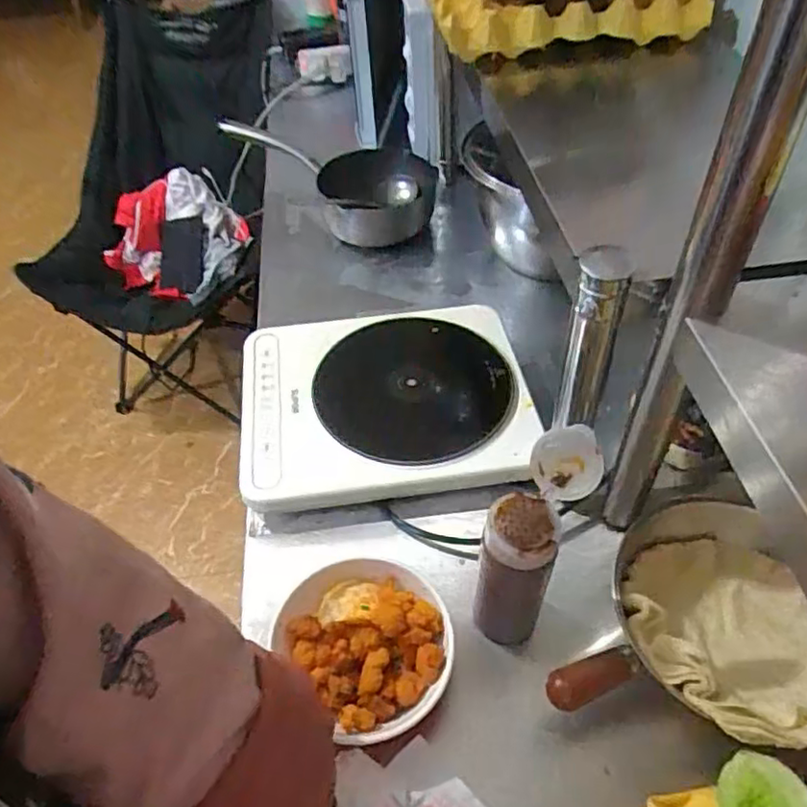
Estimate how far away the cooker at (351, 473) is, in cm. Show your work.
Opposite edges: (239, 452), (541, 420)
Real span ≈ 34.3 cm
Span in pixels = √((541 − 239)² + (452 − 420)²) = 304 px
Focal length ≈ 640 px
Distance = focal length × real span / span in pixels = 640 × 34.3 / 304 = 72.2 cm
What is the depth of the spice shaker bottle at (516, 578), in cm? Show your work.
Opposite edges: (531, 494), (498, 644)
Real span ≈ 12.1 cm
Span in pixels = √((531 − 498)² + (644 − 494)²) = 154 px
Distance = focal length × real span / span in pixels = 640 × 12.1 / 154 = 50.3 cm
